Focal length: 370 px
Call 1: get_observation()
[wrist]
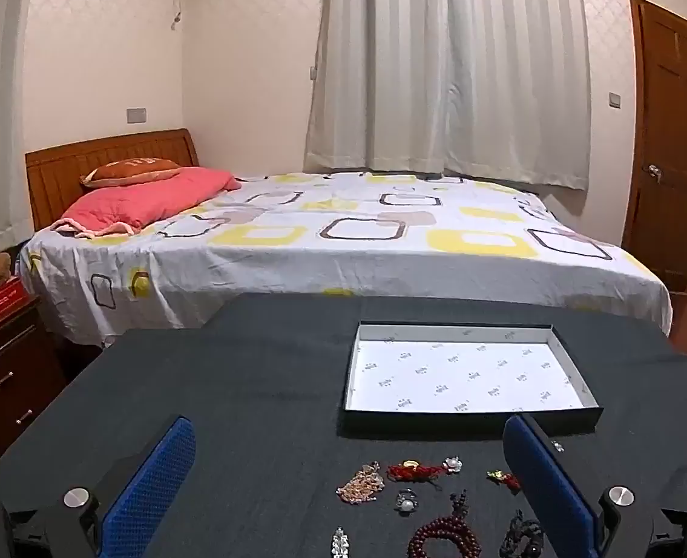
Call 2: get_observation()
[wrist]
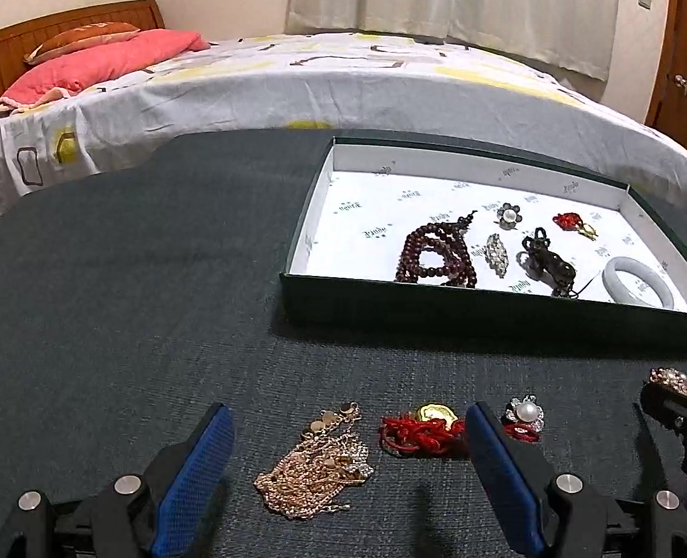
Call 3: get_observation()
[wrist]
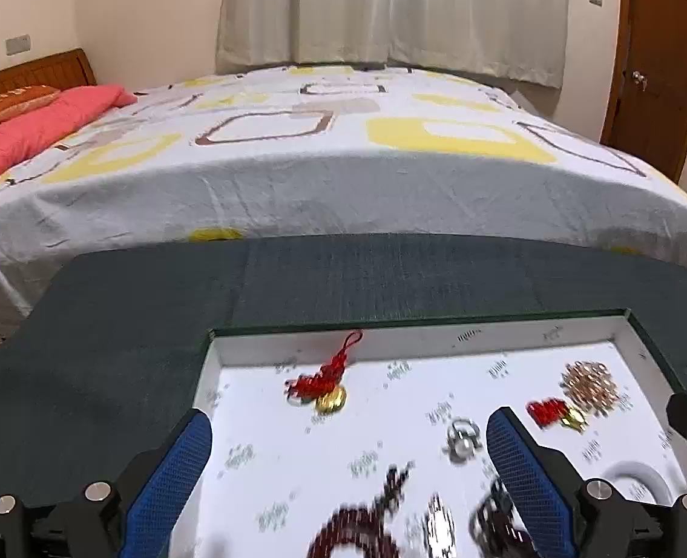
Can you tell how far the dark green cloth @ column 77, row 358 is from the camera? 25.2cm.
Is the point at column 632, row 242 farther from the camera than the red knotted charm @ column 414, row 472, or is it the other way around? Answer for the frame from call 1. The point at column 632, row 242.
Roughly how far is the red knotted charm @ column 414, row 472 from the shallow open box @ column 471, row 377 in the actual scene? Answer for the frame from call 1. 19.6cm.
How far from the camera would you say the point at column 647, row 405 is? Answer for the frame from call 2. 14.6cm.
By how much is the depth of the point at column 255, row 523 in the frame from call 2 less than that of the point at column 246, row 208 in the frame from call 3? 32.0cm.
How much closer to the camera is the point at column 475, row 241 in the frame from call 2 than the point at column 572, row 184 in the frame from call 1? 159.4cm.
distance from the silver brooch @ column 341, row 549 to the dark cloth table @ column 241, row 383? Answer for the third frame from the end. 28.3cm.
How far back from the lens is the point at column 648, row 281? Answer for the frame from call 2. 23.5cm.
